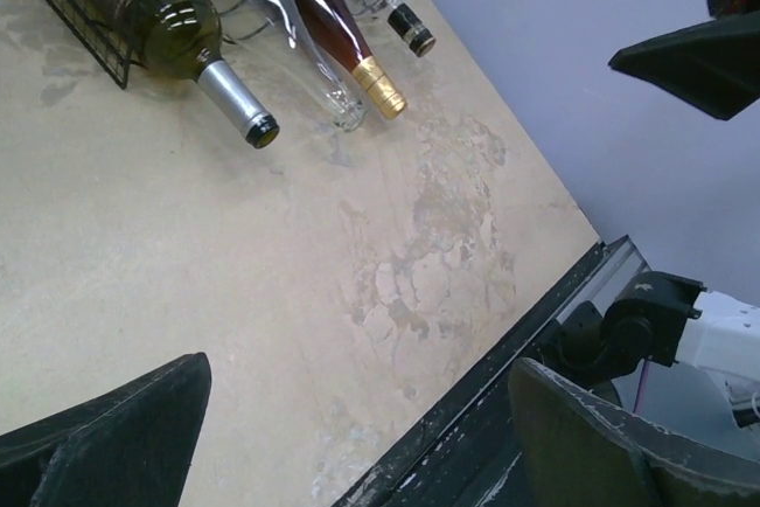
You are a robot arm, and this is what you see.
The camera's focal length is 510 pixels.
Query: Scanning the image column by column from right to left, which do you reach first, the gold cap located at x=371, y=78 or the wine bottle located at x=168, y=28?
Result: the gold cap
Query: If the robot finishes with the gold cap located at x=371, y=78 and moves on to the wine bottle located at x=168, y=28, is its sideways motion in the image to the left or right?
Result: left
